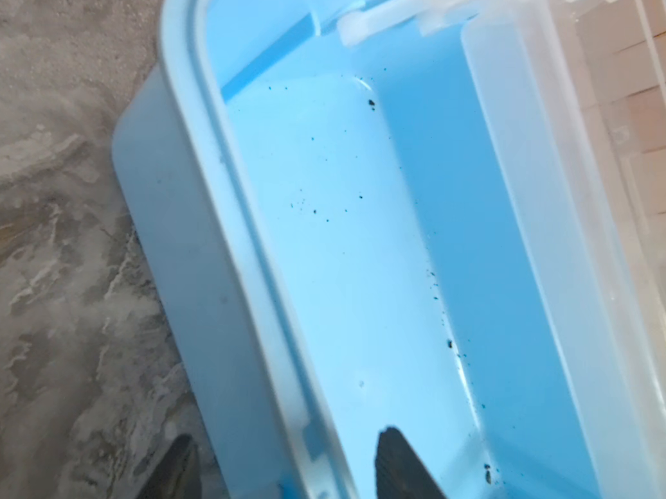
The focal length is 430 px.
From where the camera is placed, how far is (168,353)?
141 millimetres

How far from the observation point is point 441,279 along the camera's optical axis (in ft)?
0.757

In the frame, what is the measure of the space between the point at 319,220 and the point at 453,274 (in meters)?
0.080

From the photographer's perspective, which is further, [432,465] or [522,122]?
[432,465]

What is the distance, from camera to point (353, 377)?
0.189m

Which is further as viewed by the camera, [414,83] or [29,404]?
[414,83]

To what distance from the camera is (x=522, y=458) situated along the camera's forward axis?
225 mm

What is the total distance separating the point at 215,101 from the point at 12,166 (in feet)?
0.254

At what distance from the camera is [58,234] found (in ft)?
0.395

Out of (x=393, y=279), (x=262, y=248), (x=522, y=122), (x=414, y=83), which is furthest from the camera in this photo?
(x=393, y=279)

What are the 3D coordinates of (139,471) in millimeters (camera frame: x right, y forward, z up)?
(-59, 132, -62)

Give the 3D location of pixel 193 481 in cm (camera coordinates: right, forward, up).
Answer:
(-2.8, 8.7, -4.3)

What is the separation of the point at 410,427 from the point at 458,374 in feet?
0.139

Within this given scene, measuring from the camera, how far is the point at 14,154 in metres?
0.114

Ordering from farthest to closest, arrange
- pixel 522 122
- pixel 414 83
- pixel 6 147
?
pixel 414 83, pixel 522 122, pixel 6 147

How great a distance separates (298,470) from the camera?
0.282 ft

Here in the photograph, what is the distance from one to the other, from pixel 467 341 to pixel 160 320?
0.155 metres

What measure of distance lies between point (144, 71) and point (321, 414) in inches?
4.81

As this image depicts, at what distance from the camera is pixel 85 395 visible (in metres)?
0.123

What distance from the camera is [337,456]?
89mm

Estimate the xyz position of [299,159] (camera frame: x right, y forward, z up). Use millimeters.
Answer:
(-15, 182, 36)

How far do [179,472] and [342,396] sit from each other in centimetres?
10.9

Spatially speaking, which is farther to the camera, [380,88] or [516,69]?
[380,88]
